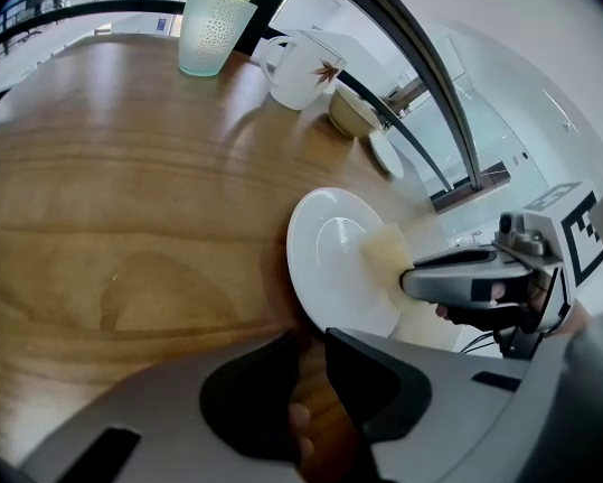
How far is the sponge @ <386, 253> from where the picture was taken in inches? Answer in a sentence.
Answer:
The photo places the sponge @ <386, 253> at a depth of 5.6 inches.
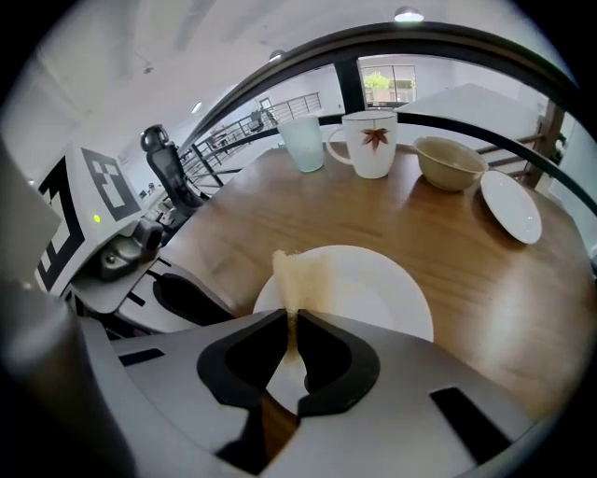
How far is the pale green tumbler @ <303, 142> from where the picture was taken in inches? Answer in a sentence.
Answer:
The photo places the pale green tumbler @ <303, 142> at a depth of 8.9 inches.
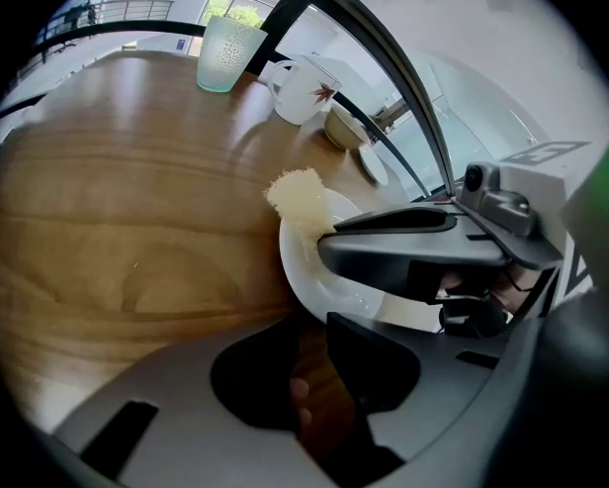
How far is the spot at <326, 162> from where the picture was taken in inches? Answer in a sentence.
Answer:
The photo places the spot at <326, 162> at a depth of 8.6 inches.
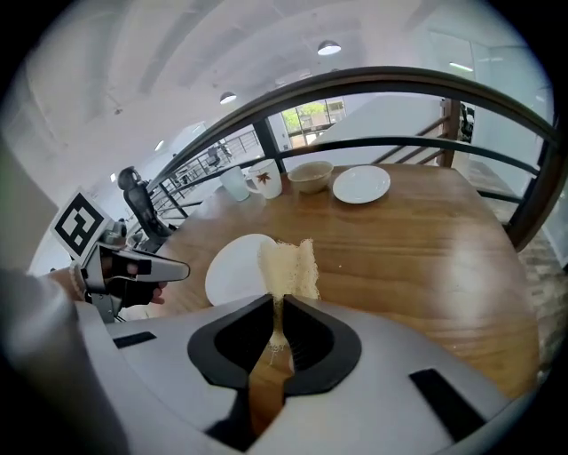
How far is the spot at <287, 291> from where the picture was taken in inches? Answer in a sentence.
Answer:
The photo places the spot at <287, 291> at a depth of 4.2 inches.
